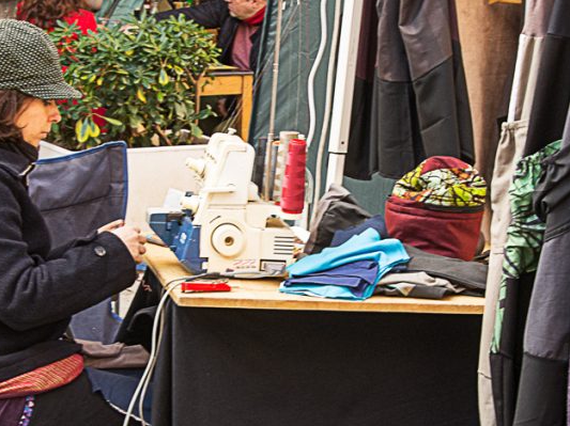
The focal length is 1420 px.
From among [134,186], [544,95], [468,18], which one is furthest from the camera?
[134,186]

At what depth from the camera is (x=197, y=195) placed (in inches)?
153

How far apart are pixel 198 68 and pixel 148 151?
21.6 inches

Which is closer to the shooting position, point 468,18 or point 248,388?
point 248,388

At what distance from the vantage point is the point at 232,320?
335 centimetres

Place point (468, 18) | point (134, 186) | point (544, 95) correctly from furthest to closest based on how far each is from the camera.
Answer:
point (134, 186)
point (468, 18)
point (544, 95)

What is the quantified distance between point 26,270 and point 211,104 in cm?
526

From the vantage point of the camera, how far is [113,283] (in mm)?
3478

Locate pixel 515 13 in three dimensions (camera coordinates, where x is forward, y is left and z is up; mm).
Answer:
(4581, -745, 645)

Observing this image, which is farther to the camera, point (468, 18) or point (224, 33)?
point (224, 33)

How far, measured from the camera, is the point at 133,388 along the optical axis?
3.61 m

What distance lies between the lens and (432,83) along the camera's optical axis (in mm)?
4317

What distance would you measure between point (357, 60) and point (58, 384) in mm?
1594

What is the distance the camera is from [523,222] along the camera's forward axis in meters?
3.13

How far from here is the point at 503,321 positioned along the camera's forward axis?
10.3 feet

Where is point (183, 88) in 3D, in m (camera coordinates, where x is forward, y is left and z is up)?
(7.60, 0.54, 0.67)

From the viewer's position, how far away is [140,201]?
751 cm

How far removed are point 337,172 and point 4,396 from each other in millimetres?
1500

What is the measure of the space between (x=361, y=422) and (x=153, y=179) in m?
4.18

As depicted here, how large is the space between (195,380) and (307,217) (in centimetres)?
142

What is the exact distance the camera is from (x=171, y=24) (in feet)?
24.8

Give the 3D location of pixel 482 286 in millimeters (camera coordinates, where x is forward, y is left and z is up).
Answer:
(3431, -479, -179)

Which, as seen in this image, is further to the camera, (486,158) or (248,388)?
(486,158)
